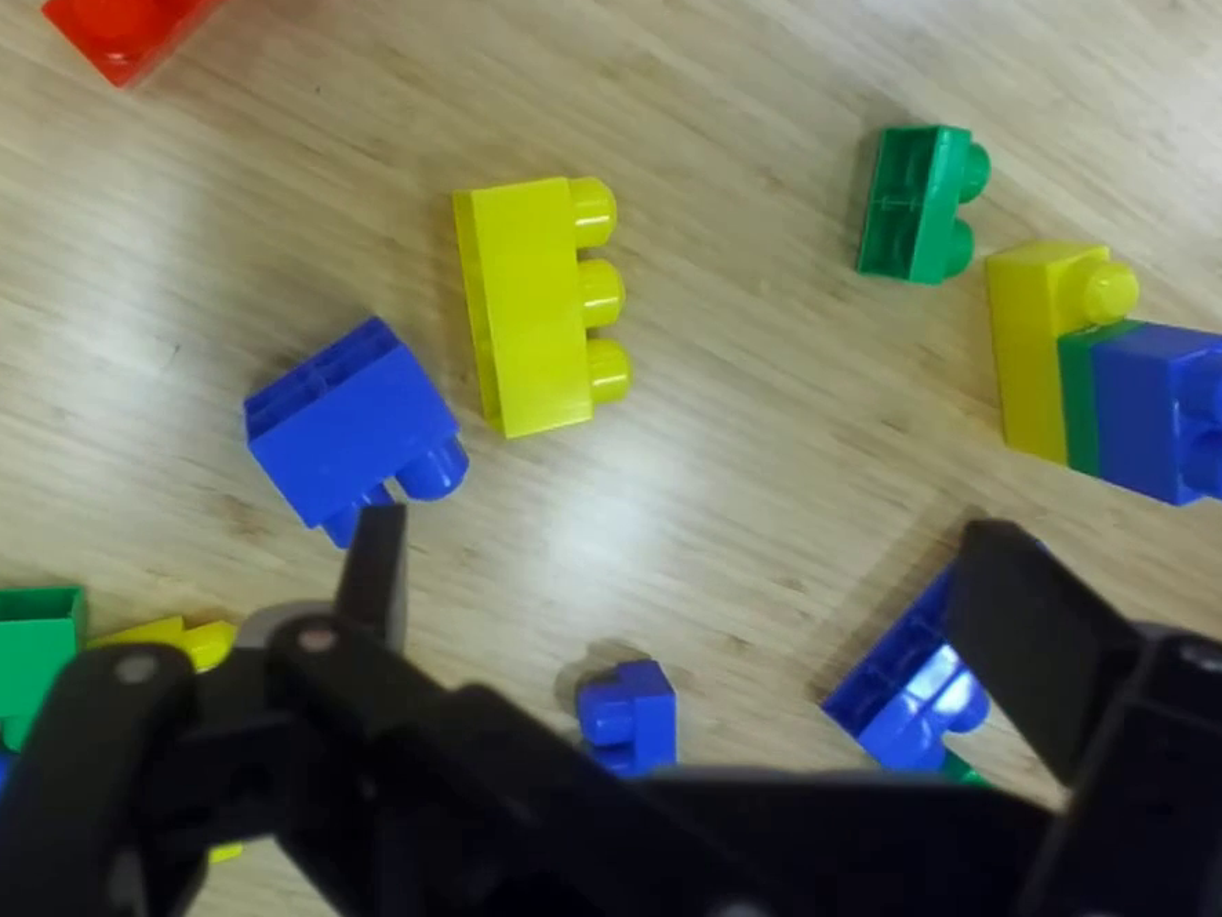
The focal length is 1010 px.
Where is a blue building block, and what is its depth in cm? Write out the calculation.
Position in the image: (349, 422)
Edges: (280, 490), (434, 389)
Span in the image = sqrt((434 - 280)**2 + (490 - 389)**2) = 184 px
Physical span ~ 6.2 cm
Distance = focal length * physical span / span in the image = 1010 * 6.2 / 184 = 34.0 cm
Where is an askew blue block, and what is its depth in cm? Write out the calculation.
Position in the image: (1184, 395)
Edges: (1181, 328), (1187, 502)
Span in the image = sqrt((1187 - 1181)**2 + (502 - 328)**2) = 174 px
Physical span ~ 6.8 cm
Distance = focal length * physical span / span in the image = 1010 * 6.8 / 174 = 39.5 cm
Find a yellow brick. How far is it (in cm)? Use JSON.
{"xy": [1061, 284], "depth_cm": 42.8}
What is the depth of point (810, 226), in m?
0.43
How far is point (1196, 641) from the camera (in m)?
0.12
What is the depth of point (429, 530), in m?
0.42
